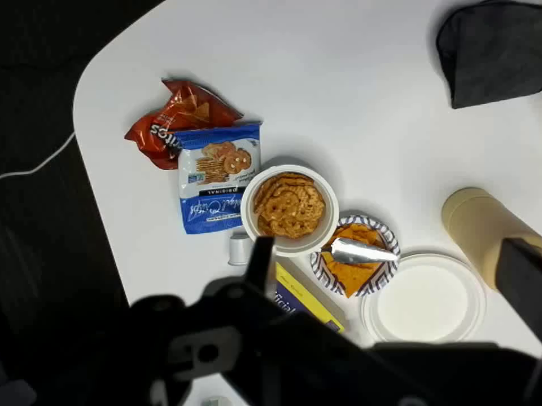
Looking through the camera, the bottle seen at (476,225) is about fifty-six centimetres away.
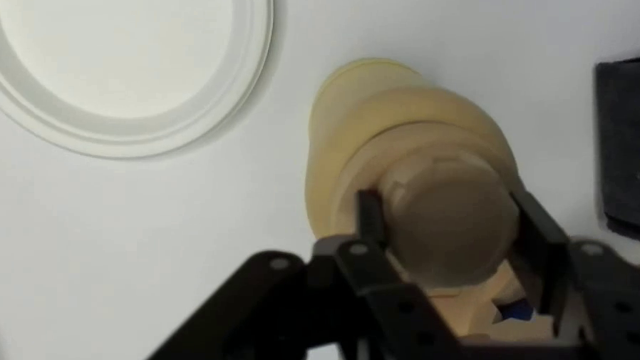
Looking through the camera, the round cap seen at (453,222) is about fifteen centimetres away.
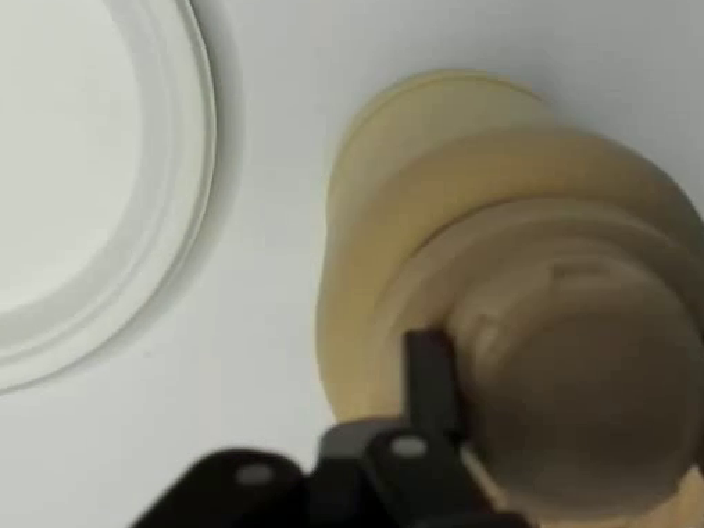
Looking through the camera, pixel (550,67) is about thirty-nine centimetres away.
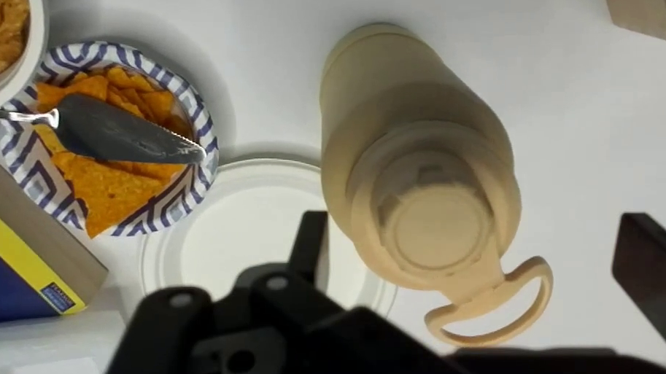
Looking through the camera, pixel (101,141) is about forty centimetres away.
